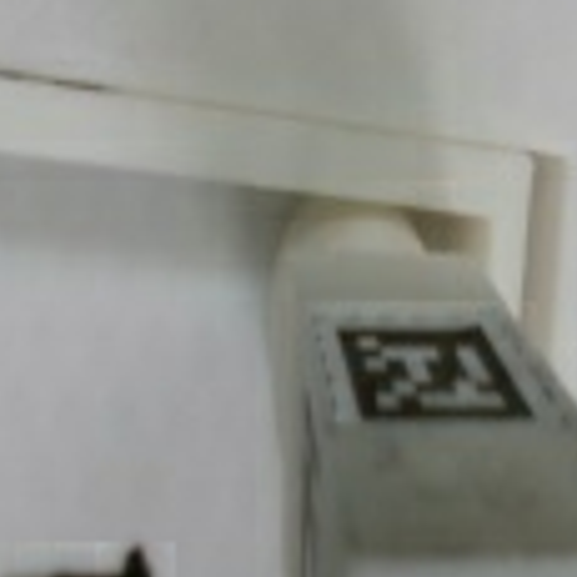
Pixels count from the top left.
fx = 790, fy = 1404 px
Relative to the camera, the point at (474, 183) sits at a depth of 13 cm.
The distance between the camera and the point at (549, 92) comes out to 13 cm.
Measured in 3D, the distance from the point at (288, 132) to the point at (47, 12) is 4 cm.
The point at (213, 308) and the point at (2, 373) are 4 cm apart.
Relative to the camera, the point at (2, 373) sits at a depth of 16 cm.
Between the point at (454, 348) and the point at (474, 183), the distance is 4 cm.
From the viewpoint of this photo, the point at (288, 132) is 13 cm away.
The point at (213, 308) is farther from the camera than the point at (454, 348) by 7 cm.
